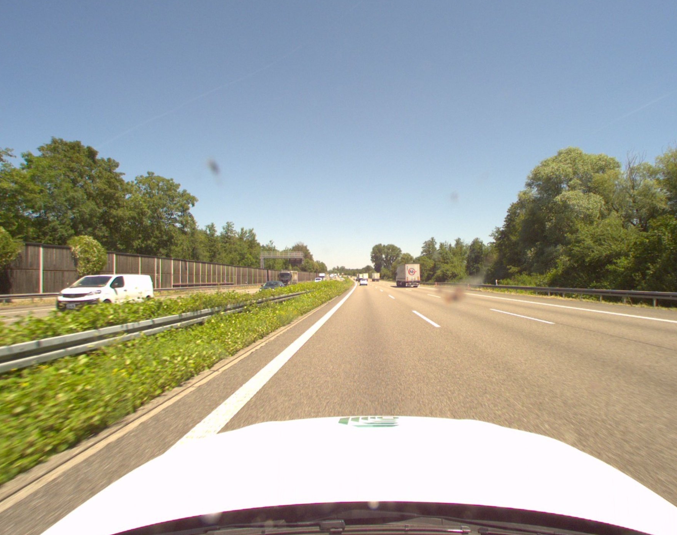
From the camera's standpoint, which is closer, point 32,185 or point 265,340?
point 265,340

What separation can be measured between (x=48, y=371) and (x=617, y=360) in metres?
8.71

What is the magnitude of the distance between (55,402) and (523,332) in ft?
31.7

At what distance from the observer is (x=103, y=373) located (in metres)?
4.94

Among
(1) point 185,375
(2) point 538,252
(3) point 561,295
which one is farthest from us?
(2) point 538,252

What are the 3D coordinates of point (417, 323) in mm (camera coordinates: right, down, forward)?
(2714, 1886, 12409)

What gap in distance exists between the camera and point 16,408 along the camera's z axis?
12.1 feet

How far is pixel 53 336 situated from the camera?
530 cm

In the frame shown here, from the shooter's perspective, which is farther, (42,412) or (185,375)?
(185,375)

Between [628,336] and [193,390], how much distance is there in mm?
9693

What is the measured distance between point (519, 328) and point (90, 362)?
402 inches

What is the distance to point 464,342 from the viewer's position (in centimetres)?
825

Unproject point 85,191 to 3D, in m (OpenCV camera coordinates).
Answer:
(-23.37, -6.91, 36.58)

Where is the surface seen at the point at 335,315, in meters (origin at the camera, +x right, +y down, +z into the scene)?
(-0.06, 2.05, 15.99)

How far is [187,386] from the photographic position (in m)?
5.65

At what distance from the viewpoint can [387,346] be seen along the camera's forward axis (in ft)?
27.1

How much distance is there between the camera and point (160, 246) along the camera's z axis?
52196mm

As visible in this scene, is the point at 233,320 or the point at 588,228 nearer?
the point at 233,320

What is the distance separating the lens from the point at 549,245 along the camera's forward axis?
49647 millimetres

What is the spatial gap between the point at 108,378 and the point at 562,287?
31281 millimetres

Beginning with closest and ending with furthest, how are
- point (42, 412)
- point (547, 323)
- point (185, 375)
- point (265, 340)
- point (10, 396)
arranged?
point (42, 412)
point (10, 396)
point (185, 375)
point (265, 340)
point (547, 323)

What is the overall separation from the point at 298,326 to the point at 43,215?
3421 cm

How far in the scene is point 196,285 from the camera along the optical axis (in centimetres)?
5407
